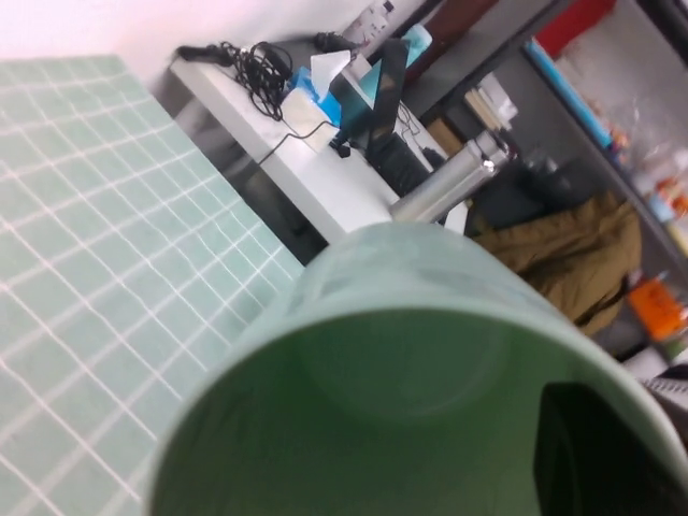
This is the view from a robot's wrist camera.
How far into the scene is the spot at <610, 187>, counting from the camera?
180.8 centimetres

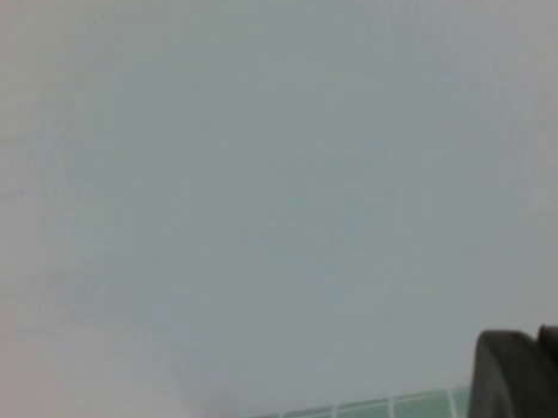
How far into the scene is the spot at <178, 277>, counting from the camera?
61.2 centimetres

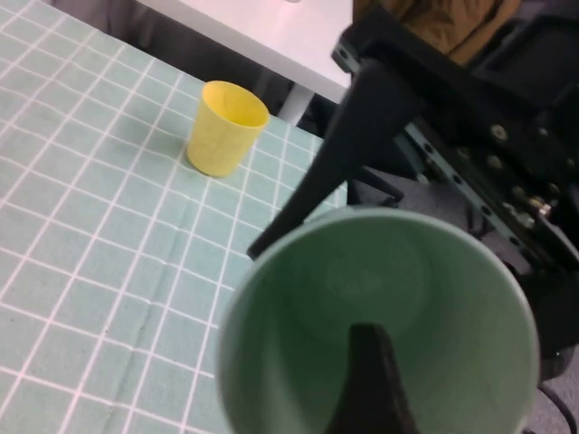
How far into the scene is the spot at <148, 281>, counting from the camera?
47.6 centimetres

